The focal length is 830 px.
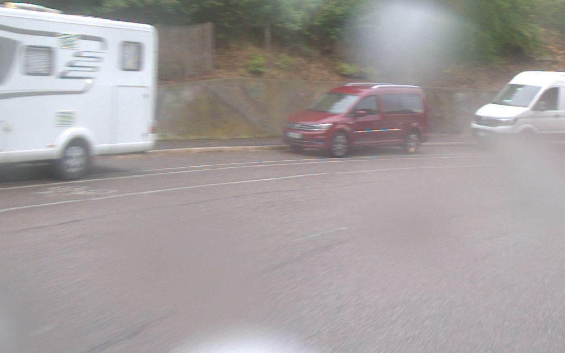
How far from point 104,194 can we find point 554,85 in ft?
56.8

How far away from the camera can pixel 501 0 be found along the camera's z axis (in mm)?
30078

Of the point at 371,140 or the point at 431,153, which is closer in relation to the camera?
the point at 371,140

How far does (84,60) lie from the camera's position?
1483 cm

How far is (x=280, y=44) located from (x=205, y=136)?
17.5 ft

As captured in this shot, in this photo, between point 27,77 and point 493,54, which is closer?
point 27,77

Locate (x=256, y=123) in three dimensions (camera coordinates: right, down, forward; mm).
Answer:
(-775, -1545, 25330)

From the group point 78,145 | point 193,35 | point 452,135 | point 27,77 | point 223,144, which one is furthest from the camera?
point 452,135

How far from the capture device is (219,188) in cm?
1473

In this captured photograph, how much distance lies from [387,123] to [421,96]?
1861 mm

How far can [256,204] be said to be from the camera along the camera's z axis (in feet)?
42.9

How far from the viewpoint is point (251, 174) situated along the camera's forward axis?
1715cm

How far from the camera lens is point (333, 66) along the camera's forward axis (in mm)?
28240

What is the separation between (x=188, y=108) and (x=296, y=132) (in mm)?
3674

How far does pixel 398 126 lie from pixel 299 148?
2845 millimetres

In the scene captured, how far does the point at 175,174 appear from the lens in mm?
16478

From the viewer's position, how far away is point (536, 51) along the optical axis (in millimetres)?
33353

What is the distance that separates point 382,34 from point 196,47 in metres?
8.09

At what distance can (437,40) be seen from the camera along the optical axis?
1276 inches

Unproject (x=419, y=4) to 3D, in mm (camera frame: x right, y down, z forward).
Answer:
(5243, -6295, 31292)

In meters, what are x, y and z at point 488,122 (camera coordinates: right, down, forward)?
(6.62, -1.64, 26.20)

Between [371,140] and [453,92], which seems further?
[453,92]

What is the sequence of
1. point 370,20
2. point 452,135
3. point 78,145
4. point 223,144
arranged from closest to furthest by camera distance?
point 78,145
point 223,144
point 452,135
point 370,20
